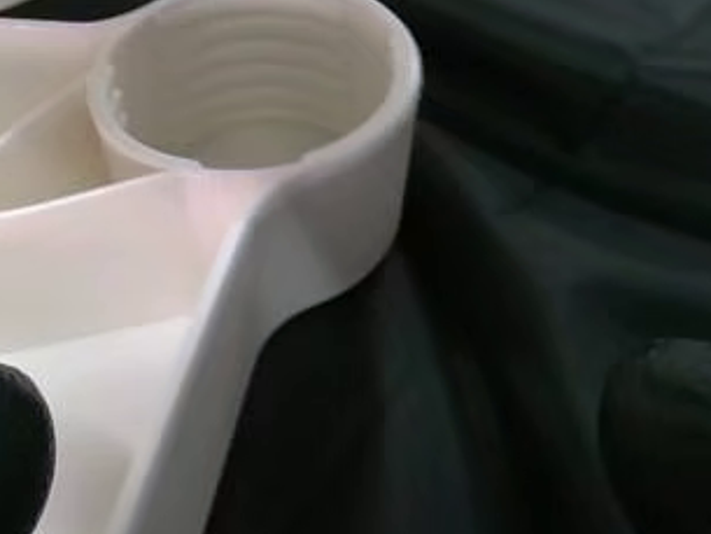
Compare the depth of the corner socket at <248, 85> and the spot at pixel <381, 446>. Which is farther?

I'd go with the corner socket at <248, 85>.

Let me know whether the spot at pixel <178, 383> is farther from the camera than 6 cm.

Yes

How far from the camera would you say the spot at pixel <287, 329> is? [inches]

Maybe 6.9 in.

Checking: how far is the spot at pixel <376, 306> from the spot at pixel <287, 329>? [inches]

Estimated: 0.7 in.

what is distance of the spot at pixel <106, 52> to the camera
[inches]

I'd estimate 6.5 in.

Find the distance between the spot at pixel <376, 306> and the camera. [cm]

Depth: 17.8 cm.

